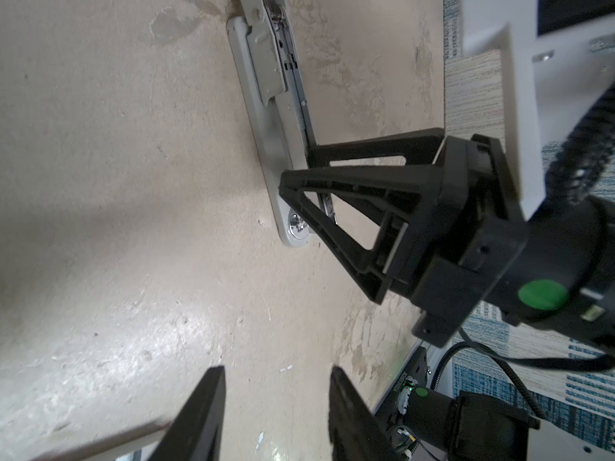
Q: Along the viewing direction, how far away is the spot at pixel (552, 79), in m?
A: ~0.106 meters
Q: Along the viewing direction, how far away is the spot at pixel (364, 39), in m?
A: ~0.301 meters
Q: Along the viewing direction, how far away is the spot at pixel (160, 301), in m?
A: ~0.143 meters
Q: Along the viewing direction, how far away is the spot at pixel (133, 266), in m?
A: ~0.131 meters
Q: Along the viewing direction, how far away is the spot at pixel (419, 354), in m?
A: ~0.484 meters
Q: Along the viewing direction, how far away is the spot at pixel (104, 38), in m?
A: ~0.115 meters
